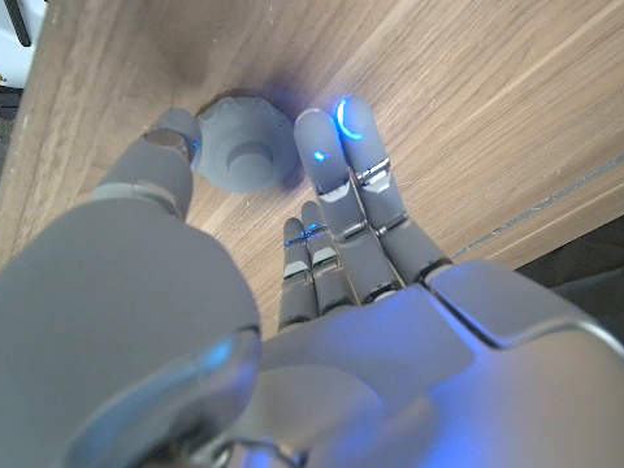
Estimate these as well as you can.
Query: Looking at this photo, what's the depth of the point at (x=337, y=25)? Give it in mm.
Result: about 143 millimeters
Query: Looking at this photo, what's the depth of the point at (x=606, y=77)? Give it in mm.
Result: about 213 millimeters
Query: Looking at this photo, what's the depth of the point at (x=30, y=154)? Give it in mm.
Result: about 160 millimeters
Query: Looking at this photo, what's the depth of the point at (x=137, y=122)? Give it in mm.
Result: about 159 millimeters
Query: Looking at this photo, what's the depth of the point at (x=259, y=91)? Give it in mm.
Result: about 161 millimeters
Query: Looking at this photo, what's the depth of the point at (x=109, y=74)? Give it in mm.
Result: about 139 millimeters
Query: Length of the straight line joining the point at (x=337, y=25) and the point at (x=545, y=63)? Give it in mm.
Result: about 152 millimeters
